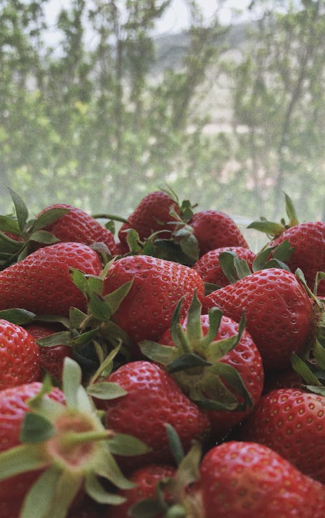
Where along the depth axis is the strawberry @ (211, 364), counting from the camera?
22.2 centimetres

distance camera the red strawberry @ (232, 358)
23.2 centimetres

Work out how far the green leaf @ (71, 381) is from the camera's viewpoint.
20.9 centimetres

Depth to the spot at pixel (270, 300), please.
25.8 centimetres

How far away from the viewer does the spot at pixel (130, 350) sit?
25.7 centimetres

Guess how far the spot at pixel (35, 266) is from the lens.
28.1 centimetres

